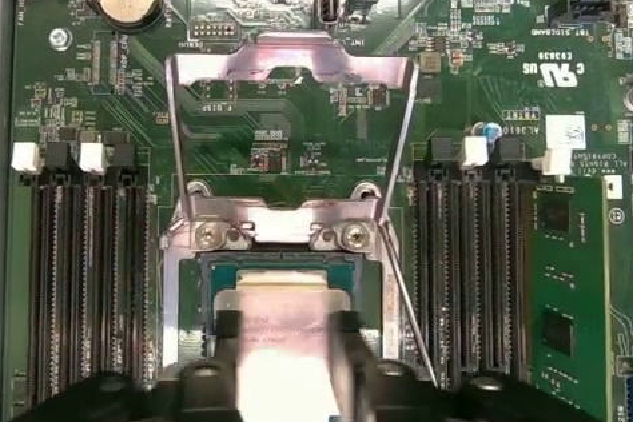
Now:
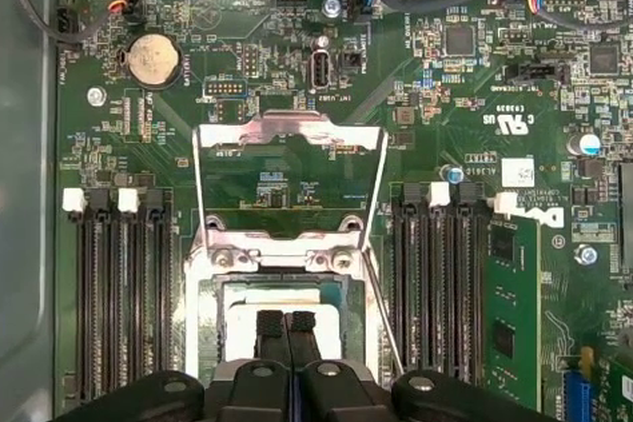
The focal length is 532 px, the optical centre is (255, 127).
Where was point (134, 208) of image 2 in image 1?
[99, 168]
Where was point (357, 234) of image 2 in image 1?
[373, 202]
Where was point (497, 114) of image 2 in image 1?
[539, 62]
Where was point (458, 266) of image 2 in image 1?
[496, 244]
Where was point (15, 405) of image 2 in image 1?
out of view
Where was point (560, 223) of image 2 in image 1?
[618, 194]
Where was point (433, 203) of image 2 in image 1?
[467, 163]
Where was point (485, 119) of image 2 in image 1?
[525, 68]
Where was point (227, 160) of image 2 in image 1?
[215, 115]
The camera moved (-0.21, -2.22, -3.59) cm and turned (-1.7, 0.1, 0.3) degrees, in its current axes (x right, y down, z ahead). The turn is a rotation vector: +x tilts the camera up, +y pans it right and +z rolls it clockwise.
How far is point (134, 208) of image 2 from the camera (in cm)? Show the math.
Match in image 1: (99, 168)
Lens distortion: small
Corrected for the turn = (99, 168) rotated by (1.7, -0.1, -0.3) degrees = (98, 153)
Parallax in y = 153 - 208 = -55 px
Pixels from centre = 153 - 127 = 26 px
Depth = (focal length * move down - pixels from centre * move ahead) / parallax = (532 * (-2.22) - 26 * (-3.59)) / (-55) = (-1181.04 - (-93.34)) / (-55) = -1087.7 / (-55) = 19.8 cm
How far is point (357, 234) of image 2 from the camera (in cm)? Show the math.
Match in image 1: (373, 202)
Lens distortion: small
Corrected for the turn = (373, 202) rotated by (1.7, -0.1, -0.3) degrees = (372, 185)
Parallax in y = 185 - 234 = -49 px
Pixels from centre = 185 - 127 = 58 px
Depth = (focal length * move down - pixels from centre * move ahead) / parallax = (532 * (-2.22) - 58 * (-3.59)) / (-49) = (-1181.04 - (-208.22)) / (-49) = -972.82 / (-49) = 19.9 cm
